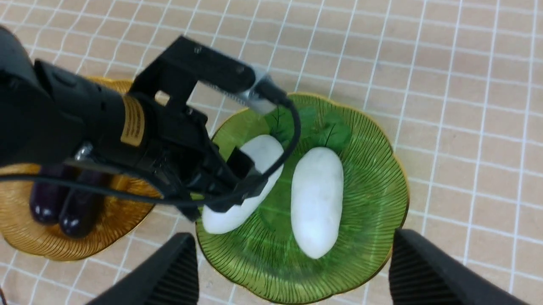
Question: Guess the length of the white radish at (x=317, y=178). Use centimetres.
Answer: 12.8 centimetres.

